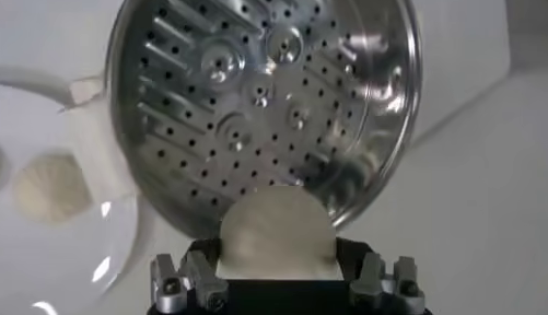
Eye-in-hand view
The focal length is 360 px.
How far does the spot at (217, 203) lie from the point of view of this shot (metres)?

It's 0.383 metres away.

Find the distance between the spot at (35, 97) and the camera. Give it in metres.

Approximately 0.387 metres.

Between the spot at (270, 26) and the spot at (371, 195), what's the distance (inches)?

It comes to 7.7 inches.

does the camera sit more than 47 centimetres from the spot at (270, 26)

No

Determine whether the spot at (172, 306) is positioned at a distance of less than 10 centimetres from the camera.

No

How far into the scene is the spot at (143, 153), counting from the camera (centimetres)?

The spot at (143, 153) sits about 33.7 centimetres away.

